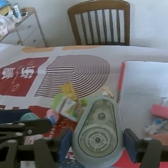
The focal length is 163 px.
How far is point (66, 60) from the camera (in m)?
0.577
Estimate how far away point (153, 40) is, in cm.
122.0
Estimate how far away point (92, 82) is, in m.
0.482
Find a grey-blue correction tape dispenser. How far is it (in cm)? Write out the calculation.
Position in the image: (97, 132)
Endpoints: (73, 134), (121, 130)
Apparent size = √((121 - 73)² + (134 - 130)²) = 48 px
Actual size ≈ 4.1 cm
Depth = focal length × actual size / apparent size = 163 × 4.1 / 48 = 13.9 cm
